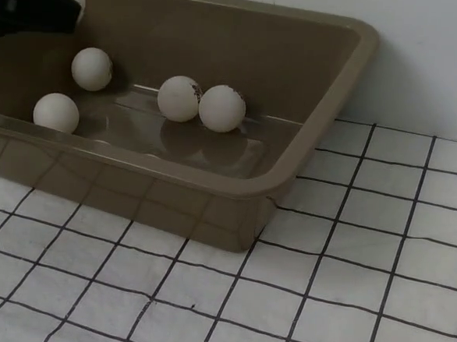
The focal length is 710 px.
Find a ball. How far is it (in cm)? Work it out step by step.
Location: (181, 92)
Edges: (173, 121), (184, 76)
Apparent span = √((184 - 173)² + (121 - 76)²) = 46 px
Physical span ≈ 4.0 cm
Distance from the camera = focal length × physical span / apparent span = 710 × 4.0 / 46 = 61.7 cm
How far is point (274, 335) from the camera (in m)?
0.47
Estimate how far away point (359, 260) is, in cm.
50.5
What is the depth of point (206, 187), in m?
0.45
